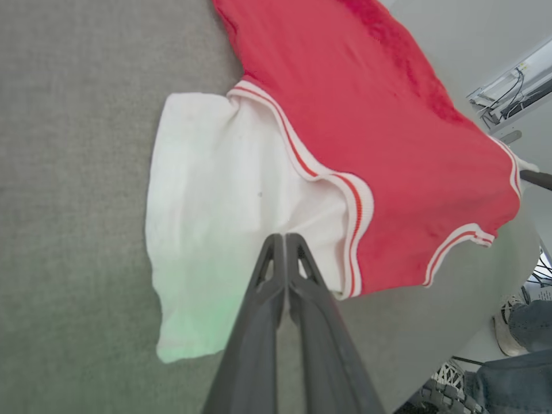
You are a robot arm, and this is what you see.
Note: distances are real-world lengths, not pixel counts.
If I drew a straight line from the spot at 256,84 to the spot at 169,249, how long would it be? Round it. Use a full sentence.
distance from the spot at 256,84 to the spot at 169,249 is roughly 5 in

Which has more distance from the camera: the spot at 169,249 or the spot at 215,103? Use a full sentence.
Between the spot at 215,103 and the spot at 169,249, the object deeper in the scene is the spot at 215,103.

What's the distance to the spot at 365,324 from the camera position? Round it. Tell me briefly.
The spot at 365,324 is at a depth of 8 in.

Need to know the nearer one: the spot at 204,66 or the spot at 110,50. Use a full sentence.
Looking at the spot at 204,66 and the spot at 110,50, what sits nearer the lens is the spot at 110,50.

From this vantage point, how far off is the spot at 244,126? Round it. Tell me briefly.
The spot at 244,126 sits 7 in from the camera.

